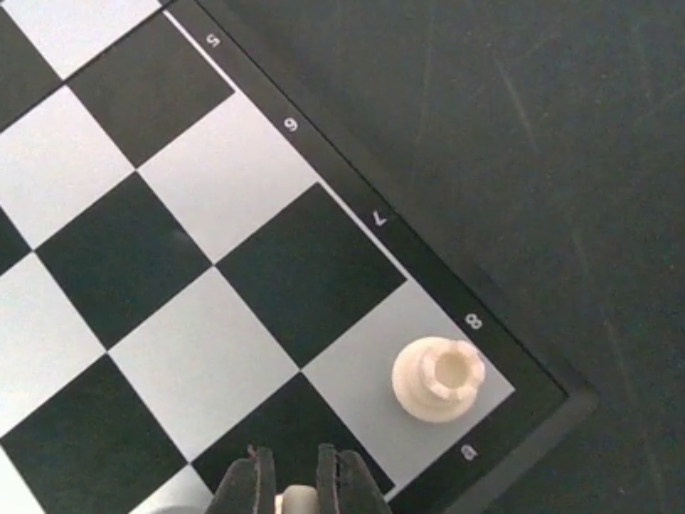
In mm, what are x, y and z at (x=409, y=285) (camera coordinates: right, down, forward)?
(15, 6, 151)

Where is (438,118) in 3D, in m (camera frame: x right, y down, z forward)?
(0.025, -0.037, 0.179)

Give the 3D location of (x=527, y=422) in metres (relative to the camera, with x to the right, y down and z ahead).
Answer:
(0.039, 0.035, 0.143)

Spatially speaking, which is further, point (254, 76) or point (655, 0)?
point (655, 0)

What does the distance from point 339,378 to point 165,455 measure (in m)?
0.041

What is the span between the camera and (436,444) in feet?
0.465

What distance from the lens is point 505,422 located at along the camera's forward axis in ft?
0.470

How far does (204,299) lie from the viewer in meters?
0.149

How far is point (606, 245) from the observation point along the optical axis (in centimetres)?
17.0

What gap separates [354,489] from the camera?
0.257ft

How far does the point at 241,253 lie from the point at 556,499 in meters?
0.091

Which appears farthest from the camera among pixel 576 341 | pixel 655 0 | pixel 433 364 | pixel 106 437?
pixel 655 0

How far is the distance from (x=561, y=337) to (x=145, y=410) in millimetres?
99

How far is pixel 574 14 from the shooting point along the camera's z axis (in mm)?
188

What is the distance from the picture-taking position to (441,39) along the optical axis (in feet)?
0.607

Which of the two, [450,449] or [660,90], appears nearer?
[450,449]

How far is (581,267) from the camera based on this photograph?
16.9 centimetres

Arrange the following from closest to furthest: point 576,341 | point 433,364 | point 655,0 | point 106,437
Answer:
point 433,364, point 106,437, point 576,341, point 655,0

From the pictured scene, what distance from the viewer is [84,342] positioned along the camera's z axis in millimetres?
146

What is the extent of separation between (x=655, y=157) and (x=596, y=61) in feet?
0.099

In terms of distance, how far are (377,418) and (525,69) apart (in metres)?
0.103

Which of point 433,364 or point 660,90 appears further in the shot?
point 660,90
